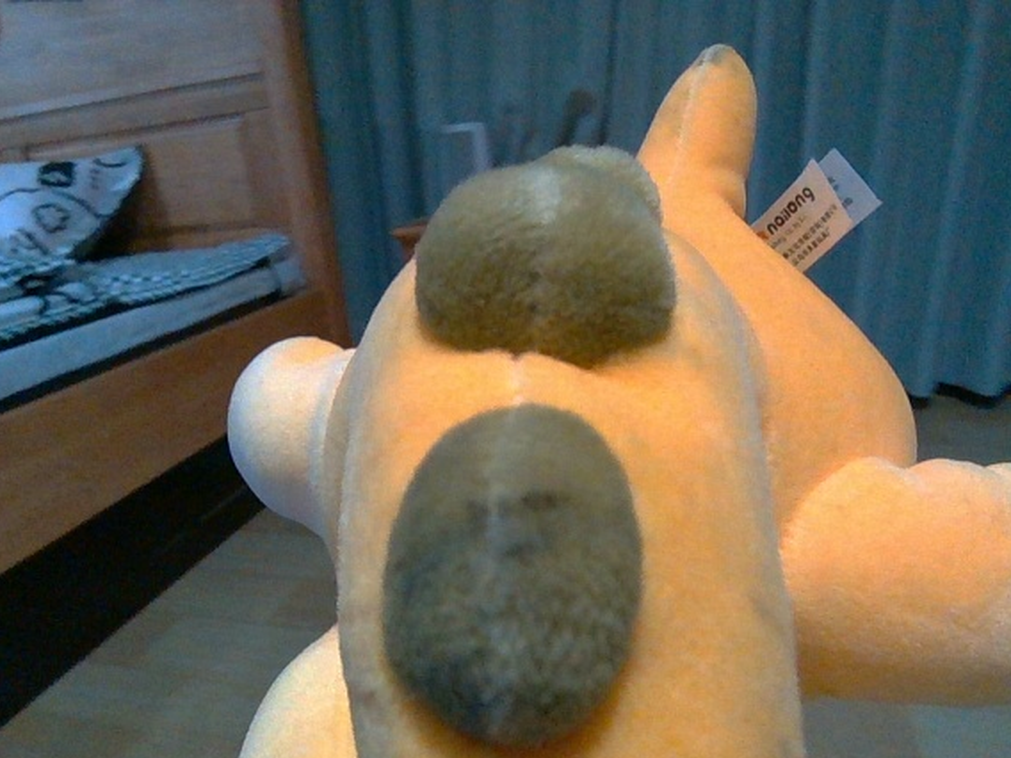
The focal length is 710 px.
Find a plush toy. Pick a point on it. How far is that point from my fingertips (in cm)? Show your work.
Where the fingertips would meet: pixel (532, 594), depth ~ 10.0 cm
Plush toy: pixel (593, 586), depth ~ 5.1 cm
Forward = object depth - fingertip depth = 5.1 - 10.0 = -4.9 cm
Right of the fingertips ~ 0.1 cm
Down from the fingertips ~ -1.2 cm
Distance = sqrt(forward**2 + right**2 + down**2) = sqrt((-4.9)**2 + 0.1**2 + (-1.2)**2) = 5.0 cm
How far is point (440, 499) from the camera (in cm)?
5.7
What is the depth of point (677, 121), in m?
0.177
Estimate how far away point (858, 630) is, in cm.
10.5
